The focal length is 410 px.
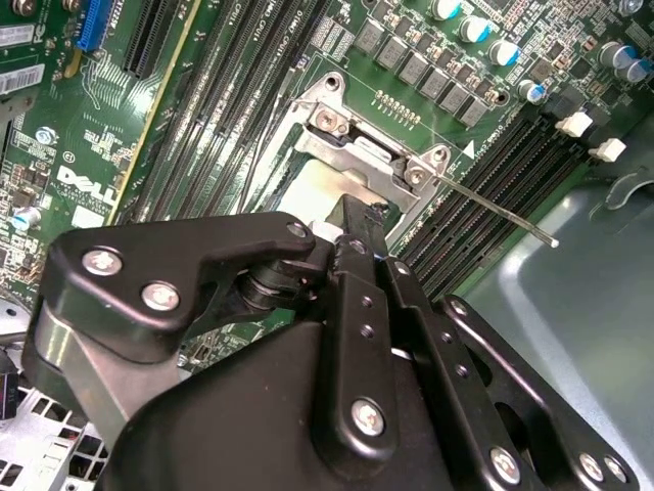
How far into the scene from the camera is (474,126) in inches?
6.69

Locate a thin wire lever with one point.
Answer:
(505,213)

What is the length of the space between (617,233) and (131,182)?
0.637ft

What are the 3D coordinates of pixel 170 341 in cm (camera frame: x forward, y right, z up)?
(6.6, -2.6, -1.6)

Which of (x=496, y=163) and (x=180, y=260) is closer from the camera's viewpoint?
(x=180, y=260)

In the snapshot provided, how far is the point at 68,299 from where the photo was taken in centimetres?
6.3

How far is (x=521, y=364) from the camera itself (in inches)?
4.12

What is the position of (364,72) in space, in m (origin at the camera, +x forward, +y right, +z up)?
(0.159, 0.015, 0.067)

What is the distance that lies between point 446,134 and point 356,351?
126 mm

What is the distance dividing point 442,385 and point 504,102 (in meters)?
0.13

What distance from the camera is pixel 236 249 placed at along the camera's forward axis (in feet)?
0.30

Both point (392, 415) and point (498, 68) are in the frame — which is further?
point (498, 68)

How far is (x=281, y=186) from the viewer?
7.19 inches

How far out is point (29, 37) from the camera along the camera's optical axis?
11.7 centimetres

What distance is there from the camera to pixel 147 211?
0.19 meters

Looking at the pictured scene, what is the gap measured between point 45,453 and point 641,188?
33.0 centimetres

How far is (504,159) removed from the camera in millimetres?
176

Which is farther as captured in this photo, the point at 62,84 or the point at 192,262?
the point at 62,84
